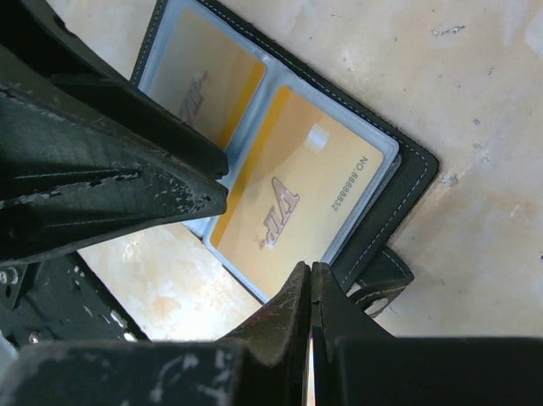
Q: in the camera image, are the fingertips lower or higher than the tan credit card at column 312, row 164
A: The fingertips are lower in the camera image.
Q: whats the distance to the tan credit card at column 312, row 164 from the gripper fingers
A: About 0.044 m straight-line.
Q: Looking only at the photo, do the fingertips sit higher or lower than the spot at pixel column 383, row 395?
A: The fingertips are higher in the photo.
